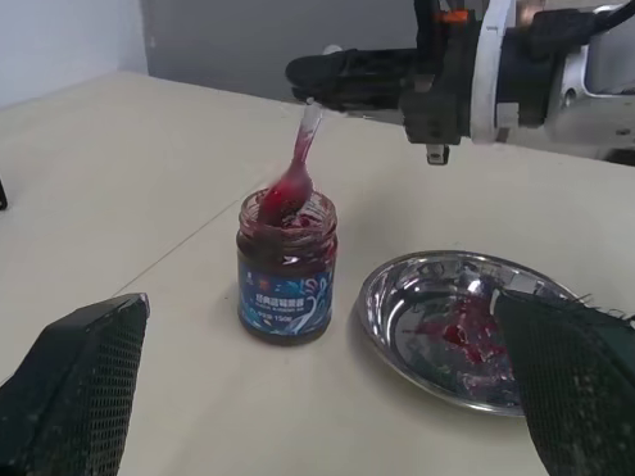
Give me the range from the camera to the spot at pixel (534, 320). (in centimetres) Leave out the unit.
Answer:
8.9
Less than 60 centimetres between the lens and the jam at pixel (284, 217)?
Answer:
yes
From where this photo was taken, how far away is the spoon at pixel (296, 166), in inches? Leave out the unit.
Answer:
10.9
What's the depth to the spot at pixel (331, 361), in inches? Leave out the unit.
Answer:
11.6
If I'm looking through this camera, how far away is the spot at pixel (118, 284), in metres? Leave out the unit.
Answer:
0.341
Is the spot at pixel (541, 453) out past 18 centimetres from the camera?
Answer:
no
